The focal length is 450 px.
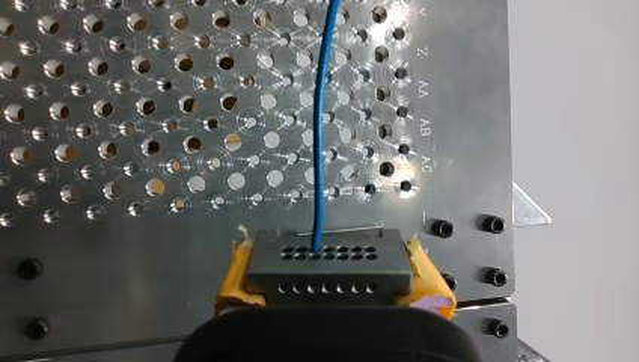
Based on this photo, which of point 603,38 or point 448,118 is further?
point 603,38

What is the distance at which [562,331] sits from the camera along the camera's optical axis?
308 millimetres

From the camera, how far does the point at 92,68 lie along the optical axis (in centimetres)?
22.1

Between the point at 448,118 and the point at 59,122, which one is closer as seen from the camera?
the point at 59,122

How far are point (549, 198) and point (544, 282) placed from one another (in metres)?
0.056

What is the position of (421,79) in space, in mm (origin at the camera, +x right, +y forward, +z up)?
(53, 243, 61)

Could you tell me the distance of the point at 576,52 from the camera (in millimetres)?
267

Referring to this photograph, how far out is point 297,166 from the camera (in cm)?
23.7

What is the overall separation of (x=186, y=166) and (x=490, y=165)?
6.45 inches

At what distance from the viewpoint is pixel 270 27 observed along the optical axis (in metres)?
0.229

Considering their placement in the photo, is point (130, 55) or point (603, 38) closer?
point (130, 55)

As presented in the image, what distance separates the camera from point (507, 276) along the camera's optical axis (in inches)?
10.07

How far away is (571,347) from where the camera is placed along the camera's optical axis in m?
0.312

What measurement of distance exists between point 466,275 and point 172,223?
0.162m

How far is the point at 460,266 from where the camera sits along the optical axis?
0.255 metres

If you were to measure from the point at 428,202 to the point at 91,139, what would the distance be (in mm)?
176

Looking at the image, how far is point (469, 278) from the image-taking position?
0.842 feet

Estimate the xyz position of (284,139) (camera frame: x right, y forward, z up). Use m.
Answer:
(-0.019, 0.235, 0.028)

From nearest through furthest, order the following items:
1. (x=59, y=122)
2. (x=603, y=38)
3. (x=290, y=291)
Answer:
1. (x=290, y=291)
2. (x=59, y=122)
3. (x=603, y=38)

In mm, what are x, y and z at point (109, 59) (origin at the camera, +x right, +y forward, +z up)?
(-102, 220, 65)

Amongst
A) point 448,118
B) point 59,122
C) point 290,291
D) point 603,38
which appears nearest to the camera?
point 290,291

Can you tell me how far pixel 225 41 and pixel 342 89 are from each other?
0.064 m

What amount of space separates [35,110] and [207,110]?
0.262ft
